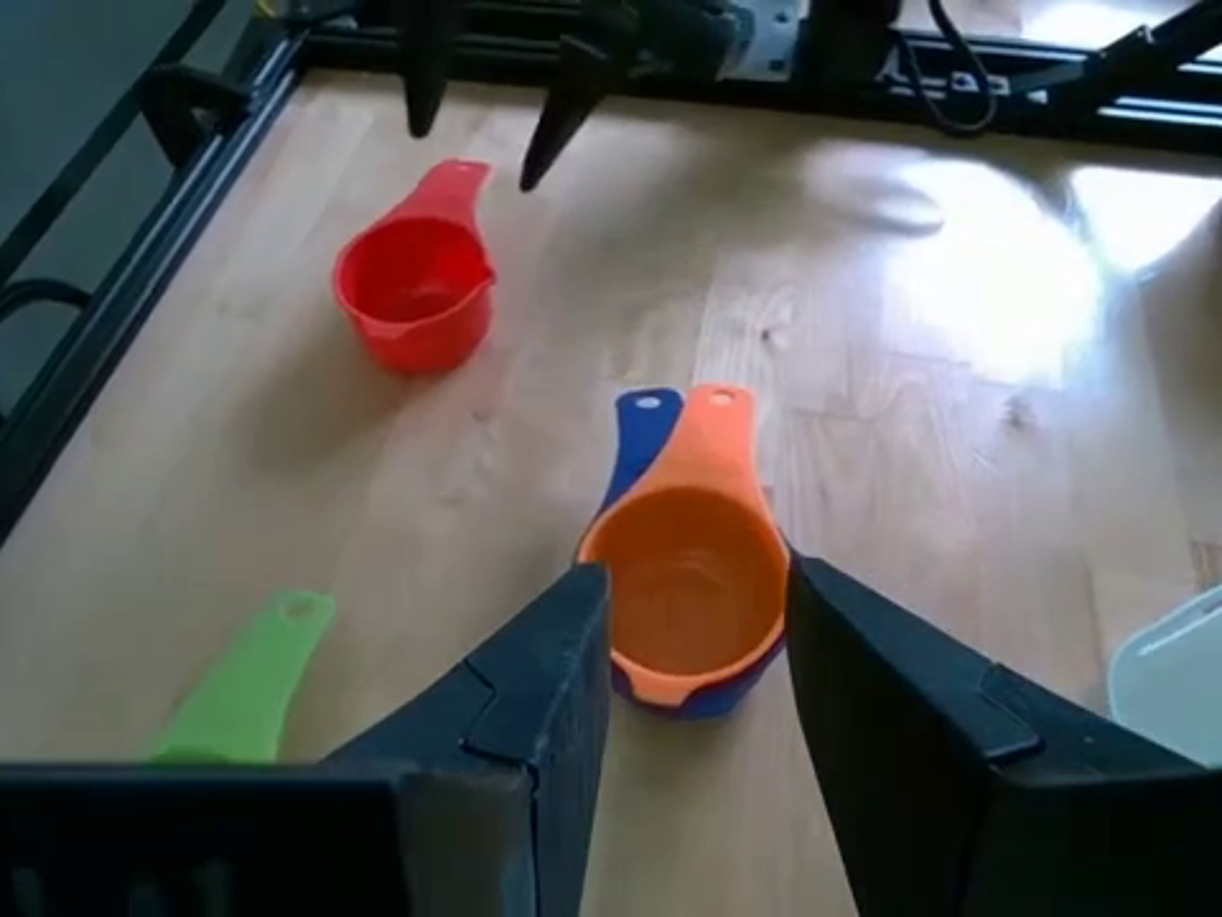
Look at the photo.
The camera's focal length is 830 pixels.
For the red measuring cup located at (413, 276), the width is 7 centimetres.
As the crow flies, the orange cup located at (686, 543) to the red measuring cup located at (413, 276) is 22 centimetres.
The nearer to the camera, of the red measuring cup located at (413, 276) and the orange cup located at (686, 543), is the orange cup.
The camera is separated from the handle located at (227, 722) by 30 centimetres.
